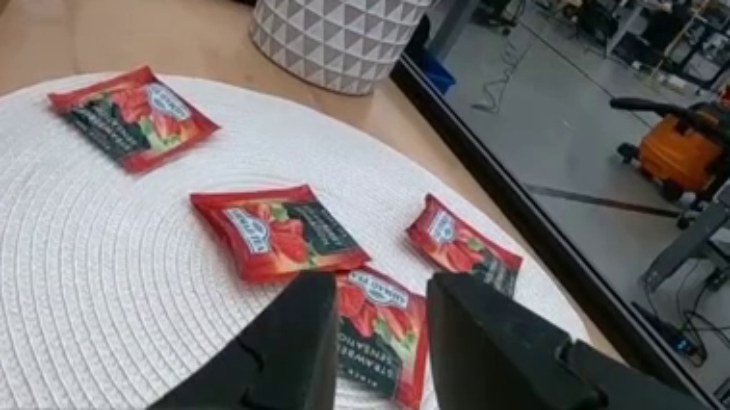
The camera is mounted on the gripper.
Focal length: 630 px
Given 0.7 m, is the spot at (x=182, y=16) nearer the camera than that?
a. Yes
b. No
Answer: a. Yes
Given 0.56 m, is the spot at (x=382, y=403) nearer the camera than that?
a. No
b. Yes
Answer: b. Yes
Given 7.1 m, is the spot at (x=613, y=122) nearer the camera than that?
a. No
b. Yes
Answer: b. Yes
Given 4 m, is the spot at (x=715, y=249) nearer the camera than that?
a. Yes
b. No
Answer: a. Yes
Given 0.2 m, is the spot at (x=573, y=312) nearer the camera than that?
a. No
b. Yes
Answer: a. No
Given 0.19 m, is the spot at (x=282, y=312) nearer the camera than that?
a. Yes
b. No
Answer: a. Yes
